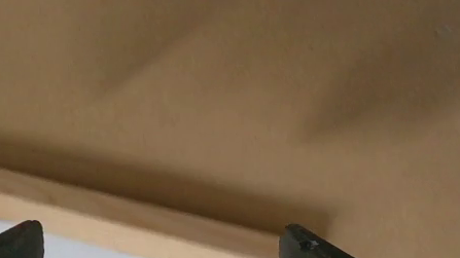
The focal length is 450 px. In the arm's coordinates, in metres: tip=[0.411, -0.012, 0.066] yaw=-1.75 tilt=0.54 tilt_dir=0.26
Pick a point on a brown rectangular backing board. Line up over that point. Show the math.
Brown rectangular backing board: at (219, 75)
Going straight down, the gripper lands at: (195, 174)
Gap right in the image ≈ 0.009 m
Gap up in the image ≈ 0.044 m
Image right, in the arm's axes = (cos(yaw), sin(yaw)) = (cos(-1.75), sin(-1.75)) = (-0.178, -0.984)
Image up, in the arm's axes = (-sin(yaw), cos(yaw)) = (0.984, -0.178)
Move = gap right * image right + gap up * image up = 0.009 * (-0.178, -0.984) + 0.044 * (0.984, -0.178) = (0.042, -0.017) m
Goal = tip + move = (0.411, -0.012) + (0.042, -0.017) = (0.453, -0.029) m
Length of the move = sqrt(0.042^2 + (-0.017)^2) = 0.045 m
Lined up before the move (within 0.02 m)? 0.045 >= 0.02, so no
